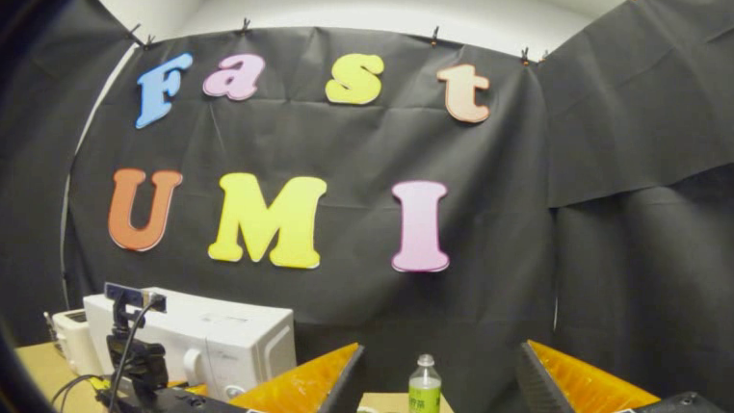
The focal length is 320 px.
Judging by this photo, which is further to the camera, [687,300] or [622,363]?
[622,363]

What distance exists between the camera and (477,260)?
3.029ft

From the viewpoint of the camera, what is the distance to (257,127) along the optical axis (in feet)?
3.223

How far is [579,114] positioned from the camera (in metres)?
0.801

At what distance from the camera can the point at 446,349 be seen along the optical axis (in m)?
0.852

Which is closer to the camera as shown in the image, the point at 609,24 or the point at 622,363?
the point at 622,363

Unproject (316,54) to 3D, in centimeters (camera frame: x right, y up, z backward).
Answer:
(-22.2, 65.3, -103.7)

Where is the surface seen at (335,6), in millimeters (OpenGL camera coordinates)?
(-215, 1081, -1176)

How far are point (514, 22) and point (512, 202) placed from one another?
160.2cm

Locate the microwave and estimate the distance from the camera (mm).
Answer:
[198,341], 415 mm

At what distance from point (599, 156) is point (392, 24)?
1036 mm

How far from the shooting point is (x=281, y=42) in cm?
104.0

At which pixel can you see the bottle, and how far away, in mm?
(424, 396), 474 mm

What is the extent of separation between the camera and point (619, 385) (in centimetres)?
6.6

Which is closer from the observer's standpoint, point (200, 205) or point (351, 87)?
point (200, 205)

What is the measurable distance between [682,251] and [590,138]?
50.1 centimetres

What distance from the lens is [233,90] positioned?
994mm

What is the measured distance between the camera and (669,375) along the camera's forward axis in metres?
0.322

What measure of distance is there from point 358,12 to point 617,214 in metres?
1.375
